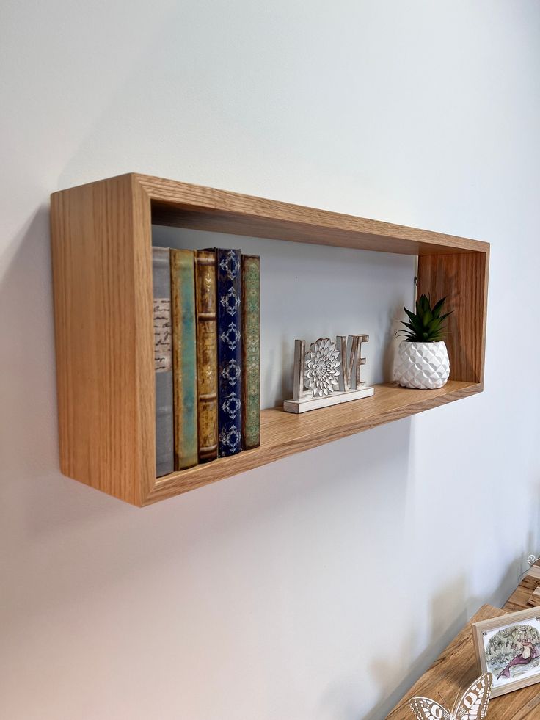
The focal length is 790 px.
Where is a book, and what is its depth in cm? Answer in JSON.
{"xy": [163, 360], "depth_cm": 75.7}
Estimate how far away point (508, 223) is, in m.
1.751
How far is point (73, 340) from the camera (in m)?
0.806
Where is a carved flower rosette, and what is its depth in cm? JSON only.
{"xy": [322, 368], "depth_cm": 109.8}
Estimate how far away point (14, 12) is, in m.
0.779
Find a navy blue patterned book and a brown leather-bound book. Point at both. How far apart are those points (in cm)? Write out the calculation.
Navy blue patterned book: at (229, 351), depth ≈ 81.4 cm
Brown leather-bound book: at (205, 353), depth ≈ 79.1 cm
Gap across the image ≈ 2.3 cm
Depth gap = 81.4 - 79.1 = 2.3 cm
Straight-line distance = √(gap across the image² + depth gap²) = √(2.3² + 2.3²) = 3.3 cm
